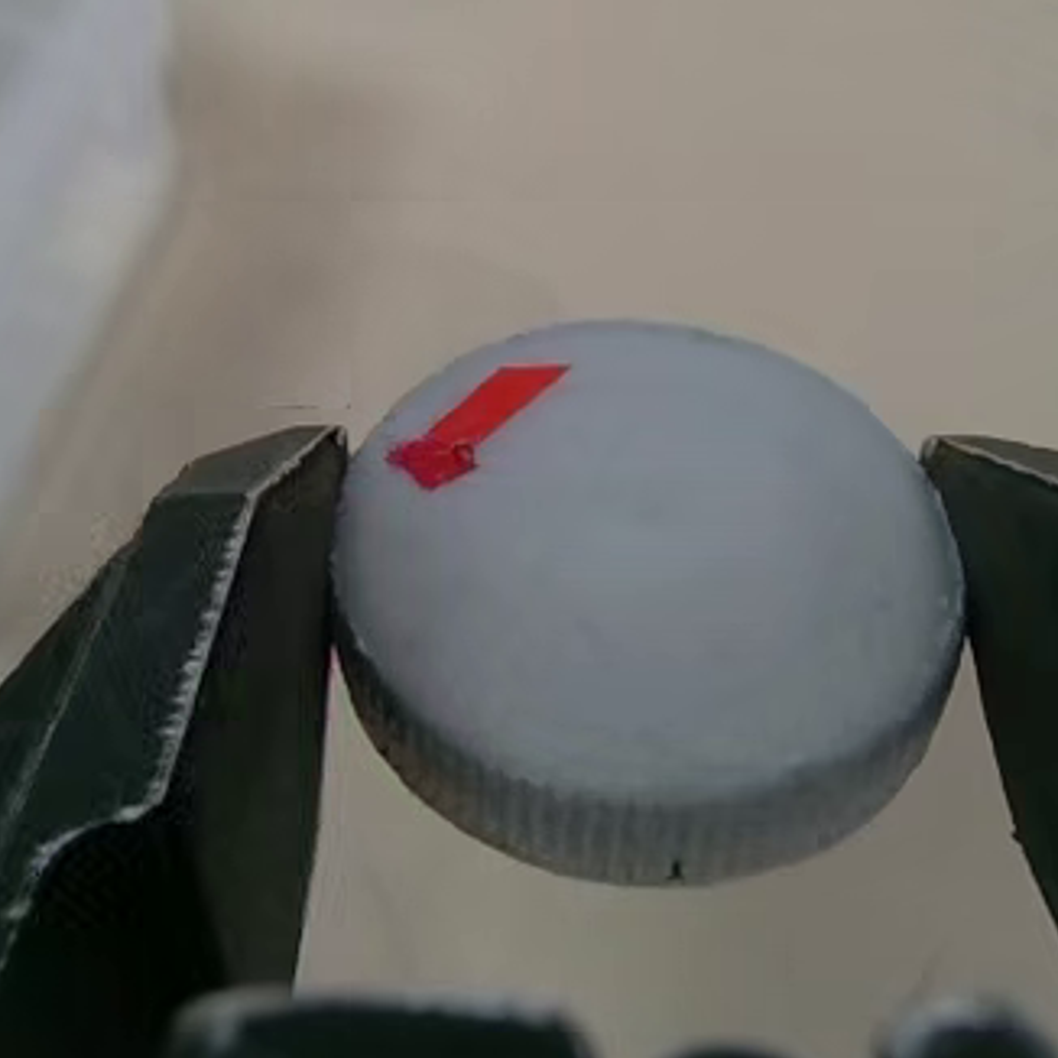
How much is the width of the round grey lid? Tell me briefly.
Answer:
Approximately 1.7 inches.
